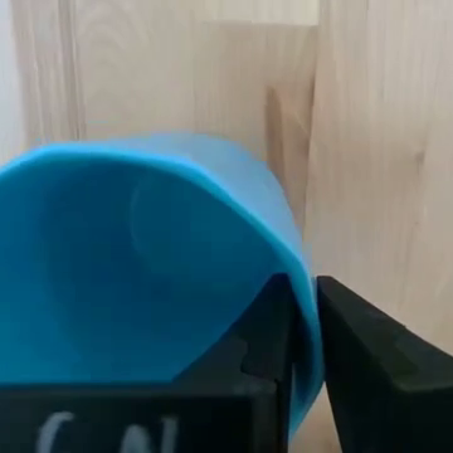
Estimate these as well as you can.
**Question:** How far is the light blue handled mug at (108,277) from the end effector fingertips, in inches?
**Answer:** 2.9 in

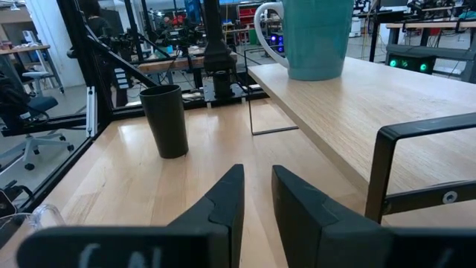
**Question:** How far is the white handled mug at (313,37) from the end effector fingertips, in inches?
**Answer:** 9.9 in

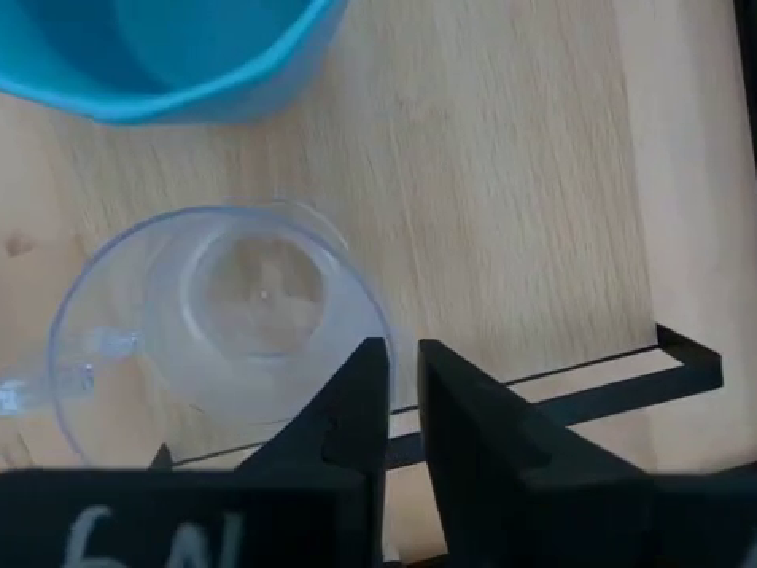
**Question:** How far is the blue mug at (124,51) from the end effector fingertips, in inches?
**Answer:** 5.2 in

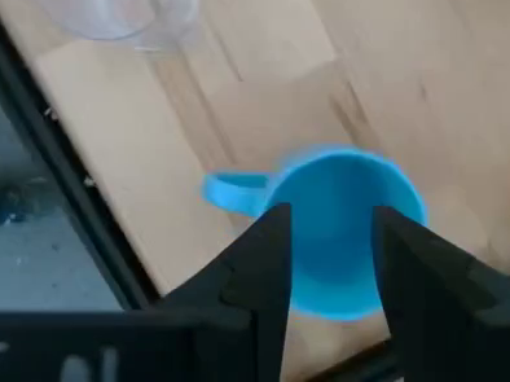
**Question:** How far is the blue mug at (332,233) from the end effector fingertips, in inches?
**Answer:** 4.3 in

